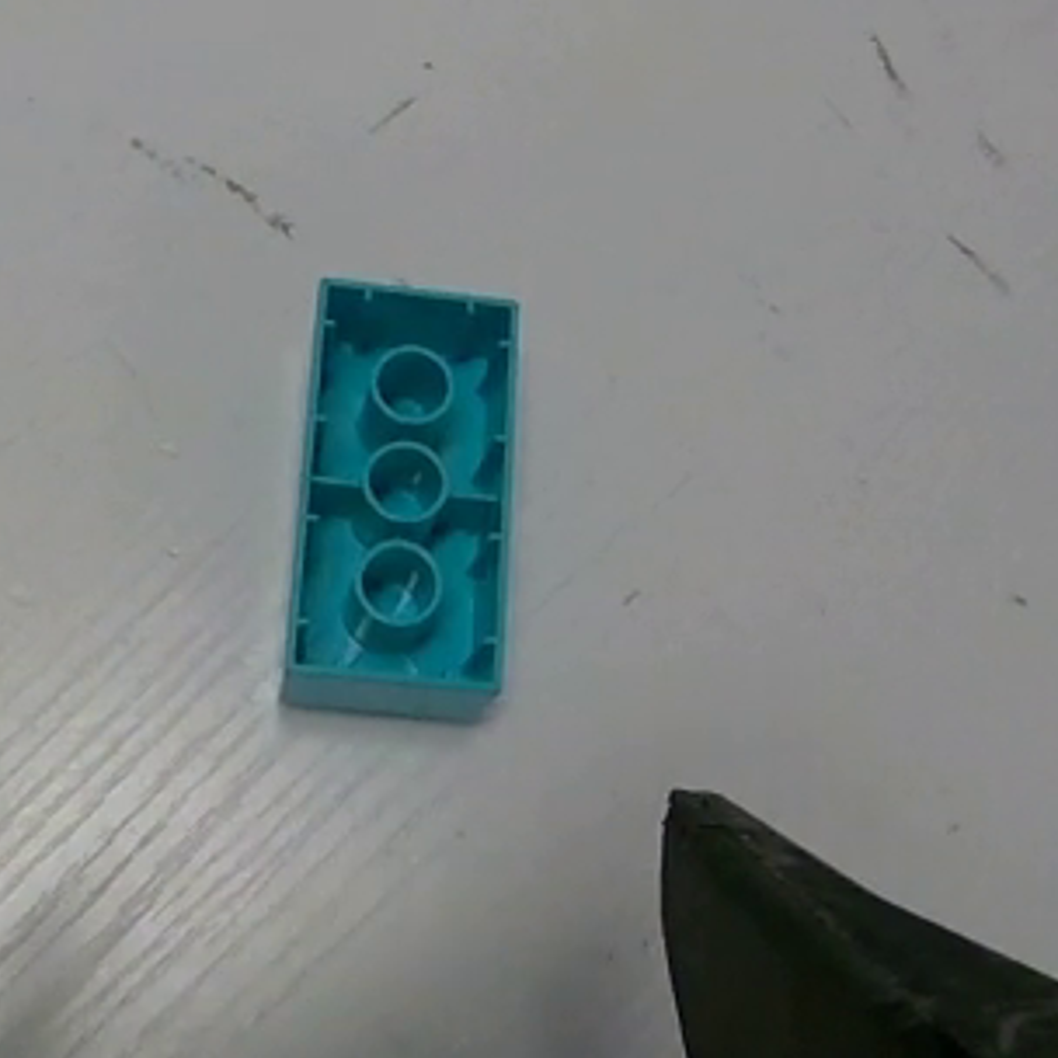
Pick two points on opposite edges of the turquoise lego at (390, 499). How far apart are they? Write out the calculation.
True span ≈ 3.2 cm
Endpoints: (300, 491), (508, 510)
Apparent span = sqrt((508 - 300)^2 + (510 - 491)^2) = 209 px
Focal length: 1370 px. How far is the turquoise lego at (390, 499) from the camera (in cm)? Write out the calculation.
Depth = focal length * true span / apparent span = 1370 * 3.2 / 209 = 21.0 cm
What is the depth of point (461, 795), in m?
0.216
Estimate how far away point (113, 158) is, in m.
0.239
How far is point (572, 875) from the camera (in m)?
0.215
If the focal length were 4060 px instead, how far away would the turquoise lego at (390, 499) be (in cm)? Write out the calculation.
Depth = focal length * true span / apparent span = 4060 * 3.2 / 209 = 62.2 cm
